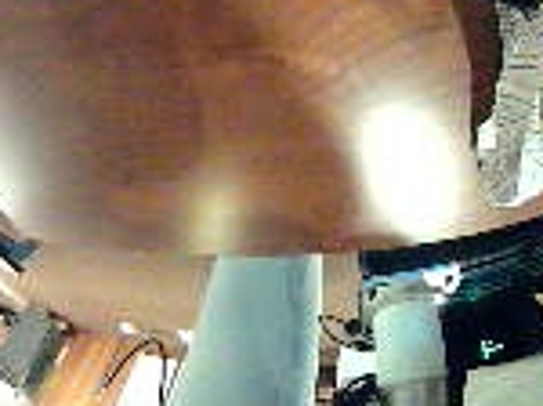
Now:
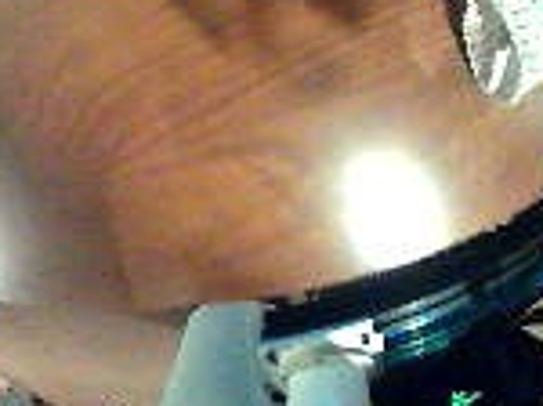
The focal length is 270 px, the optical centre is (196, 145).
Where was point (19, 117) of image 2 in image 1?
[256, 43]
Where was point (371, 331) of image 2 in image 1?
[453, 275]
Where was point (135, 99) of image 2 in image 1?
[431, 55]
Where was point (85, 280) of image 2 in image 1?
[260, 230]
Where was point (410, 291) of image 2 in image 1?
[488, 243]
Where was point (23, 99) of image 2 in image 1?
[273, 20]
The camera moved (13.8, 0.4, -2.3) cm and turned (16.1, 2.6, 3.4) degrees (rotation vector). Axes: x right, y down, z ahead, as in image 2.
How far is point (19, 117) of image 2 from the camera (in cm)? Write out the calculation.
Match in image 1: (256, 43)
Lens distortion: too large to triangulate
Depth ≈ 16.0 cm
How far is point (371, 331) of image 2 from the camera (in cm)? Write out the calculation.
Match in image 1: (453, 275)
Lens distortion: too large to triangulate
Depth ≈ 21.3 cm
